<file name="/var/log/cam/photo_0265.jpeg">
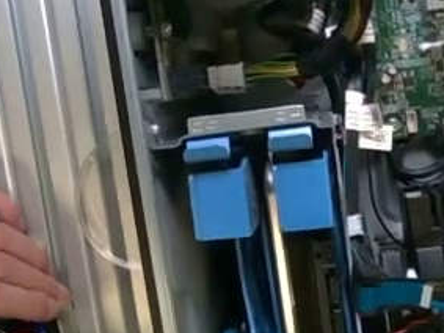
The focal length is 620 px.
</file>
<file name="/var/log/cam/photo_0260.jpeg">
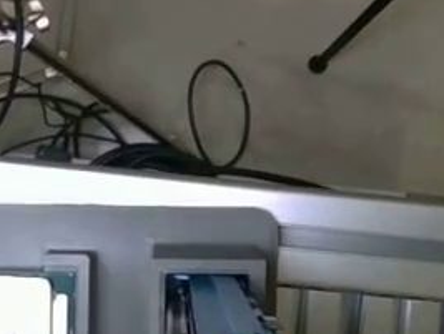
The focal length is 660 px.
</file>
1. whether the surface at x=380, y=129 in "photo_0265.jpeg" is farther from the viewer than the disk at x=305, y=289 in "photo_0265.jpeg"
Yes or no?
Yes
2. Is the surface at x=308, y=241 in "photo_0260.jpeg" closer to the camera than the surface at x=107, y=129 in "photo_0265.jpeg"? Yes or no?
Yes
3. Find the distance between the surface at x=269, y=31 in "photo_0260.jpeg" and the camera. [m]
1.105
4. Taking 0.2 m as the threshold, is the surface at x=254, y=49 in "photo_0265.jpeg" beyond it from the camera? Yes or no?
Yes
